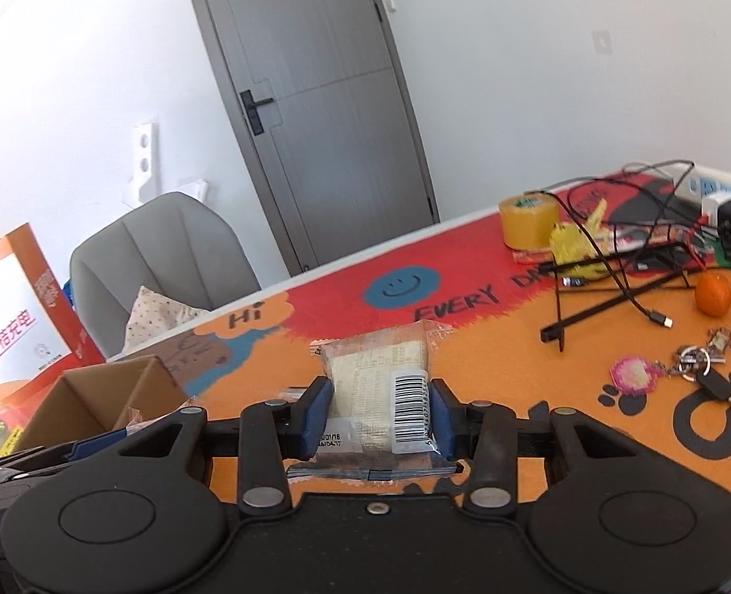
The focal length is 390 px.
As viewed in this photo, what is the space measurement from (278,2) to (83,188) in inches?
53.08

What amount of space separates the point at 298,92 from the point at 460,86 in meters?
0.82

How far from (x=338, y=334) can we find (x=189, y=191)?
62.46 inches

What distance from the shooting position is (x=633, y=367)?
0.25 m

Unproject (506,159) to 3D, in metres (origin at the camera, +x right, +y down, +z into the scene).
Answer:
(0.466, -0.455, 1.168)

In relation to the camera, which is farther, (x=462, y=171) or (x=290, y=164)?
(x=290, y=164)

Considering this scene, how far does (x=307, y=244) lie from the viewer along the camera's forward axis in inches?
79.49

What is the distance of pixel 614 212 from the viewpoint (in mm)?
467

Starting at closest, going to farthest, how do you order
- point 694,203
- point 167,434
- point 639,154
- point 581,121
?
1. point 167,434
2. point 694,203
3. point 639,154
4. point 581,121

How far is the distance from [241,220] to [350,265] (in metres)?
1.49

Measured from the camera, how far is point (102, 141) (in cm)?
149.5

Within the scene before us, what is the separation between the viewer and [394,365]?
0.14 m

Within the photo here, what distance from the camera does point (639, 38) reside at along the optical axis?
1.475 feet

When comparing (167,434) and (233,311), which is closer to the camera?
(167,434)

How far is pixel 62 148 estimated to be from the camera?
143.1cm

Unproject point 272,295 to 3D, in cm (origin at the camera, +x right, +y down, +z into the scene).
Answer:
(-13.5, -0.3, 55.2)

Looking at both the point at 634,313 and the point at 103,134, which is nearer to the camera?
the point at 634,313

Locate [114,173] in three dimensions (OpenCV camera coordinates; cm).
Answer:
(-127.4, -61.7, 158.3)

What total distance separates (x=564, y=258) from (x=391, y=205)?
1.71m

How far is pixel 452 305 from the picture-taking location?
405mm

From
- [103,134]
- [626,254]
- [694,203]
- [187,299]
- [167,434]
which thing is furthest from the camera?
[103,134]

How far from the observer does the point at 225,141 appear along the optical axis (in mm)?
1680

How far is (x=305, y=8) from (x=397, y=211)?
3.910 feet
